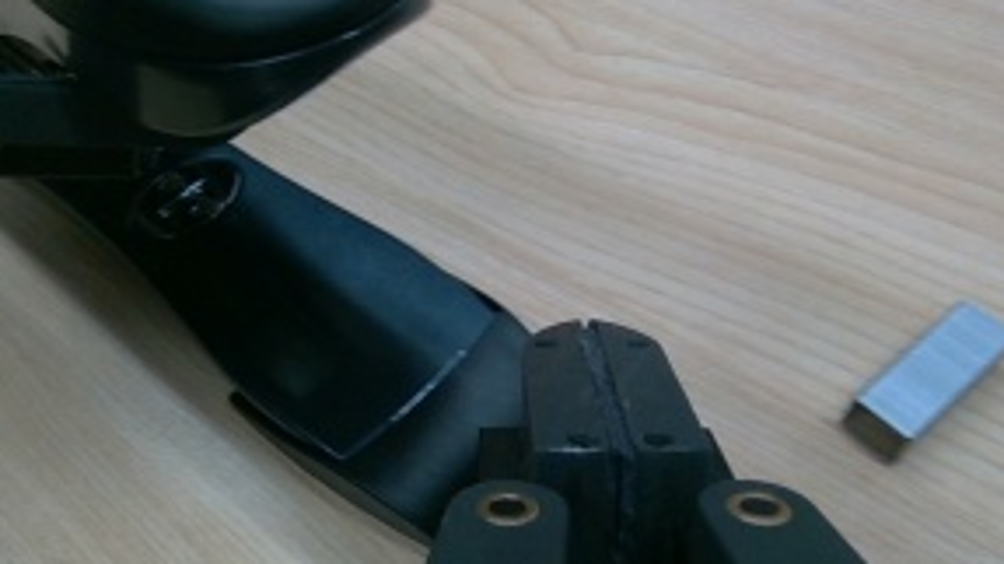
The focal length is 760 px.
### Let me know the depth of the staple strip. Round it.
That's 6 inches.

